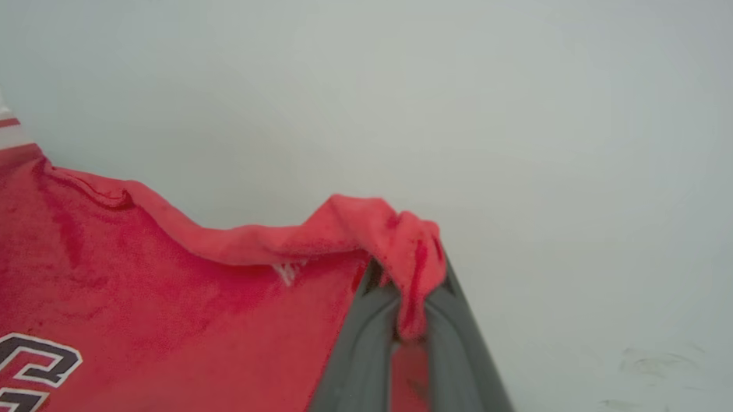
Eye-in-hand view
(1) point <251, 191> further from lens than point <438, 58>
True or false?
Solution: true
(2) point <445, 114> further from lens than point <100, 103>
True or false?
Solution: false
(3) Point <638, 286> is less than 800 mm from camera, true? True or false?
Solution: true
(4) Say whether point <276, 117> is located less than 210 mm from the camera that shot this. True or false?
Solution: false
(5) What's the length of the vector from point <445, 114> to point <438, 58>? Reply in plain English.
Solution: The vector from point <445, 114> to point <438, 58> has a length of 53 mm.
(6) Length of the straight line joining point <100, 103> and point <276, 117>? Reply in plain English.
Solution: The estimated distance from point <276, 117> to point <100, 103> is 283 mm.
